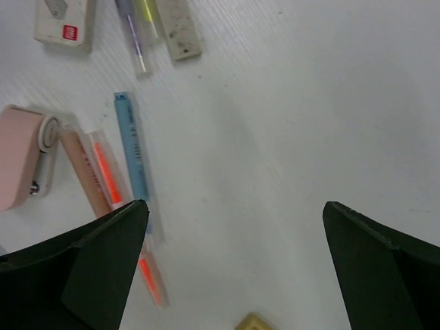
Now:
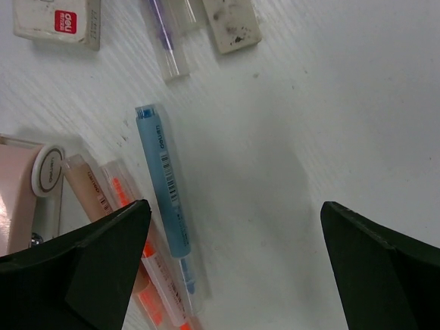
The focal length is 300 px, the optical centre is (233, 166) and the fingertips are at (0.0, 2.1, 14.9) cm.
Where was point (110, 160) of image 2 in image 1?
[93, 130]
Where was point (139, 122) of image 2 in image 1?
[116, 103]
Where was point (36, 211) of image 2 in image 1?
[38, 162]
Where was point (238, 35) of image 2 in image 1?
[185, 48]
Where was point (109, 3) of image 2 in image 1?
[100, 22]
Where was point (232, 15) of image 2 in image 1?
[181, 35]
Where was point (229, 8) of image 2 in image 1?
[180, 30]
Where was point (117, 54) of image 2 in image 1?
[103, 56]
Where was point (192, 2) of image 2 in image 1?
[156, 25]
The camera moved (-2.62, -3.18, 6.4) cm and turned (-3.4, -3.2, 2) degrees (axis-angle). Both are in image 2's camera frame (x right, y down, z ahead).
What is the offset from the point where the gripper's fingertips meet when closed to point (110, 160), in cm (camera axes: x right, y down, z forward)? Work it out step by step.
Match in image 1: (93, 130)
Lens distortion: small
Without the rotation = (93, 130) rotated by (3.4, 3.2, -2) degrees = (110, 117)
Parallax in y = 117 - 160 = -43 px
Pixels from centre = 117 - 166 = -49 px
Depth = (focal length × move down - pixels from centre × move ahead) / parallax = (300 × (-3.18) - (-49) × 6.4) / (-43) = (-954 - (-313.6)) / (-43) = -640.4 / (-43) = 14.9 cm
Right of the camera = (x - centre x) × depth / focal length = (110 - 233) × 14.9 / 300 = -6.1 cm
Down from the camera = (y - centre y) × depth / focal length = (160 - 166) × 14.9 / 300 = -0.3 cm
Offset = (right, down, depth) - fingertips = (-6.1, -0.3, 14.9) - (0.0, 2.1, 14.9) = (-6.1, -2.4, 0.0) cm
If I closed now, would that point be between the fingertips? no
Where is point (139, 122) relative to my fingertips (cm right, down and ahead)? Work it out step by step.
Match in image 1: (116, 103)
Lens distortion: small
Without the rotation = (116, 103) rotated by (3.4, 3.2, -2) degrees = (131, 89)
Parallax in y = 89 - 122 = -33 px
Pixels from centre = 89 - 166 = -77 px
Depth = (focal length × move down - pixels from centre × move ahead) / parallax = (300 × (-3.18) - (-77) × 6.4) / (-33) = (-954 - (-492.8)) / (-33) = -461.2 / (-33) = 14.0 cm
Right of the camera = (x - centre x) × depth / focal length = (139 - 233) × 14.0 / 300 = -4.4 cm
Down from the camera = (y - centre y) × depth / focal length = (122 - 166) × 14.0 / 300 = -2.1 cm
Offset = (right, down, depth) - fingertips = (-4.4, -2.1, 14.0) - (0.0, 2.1, 14.9) = (-4.4, -4.2, -0.9) cm
If I closed now, would that point be between the fingertips? no
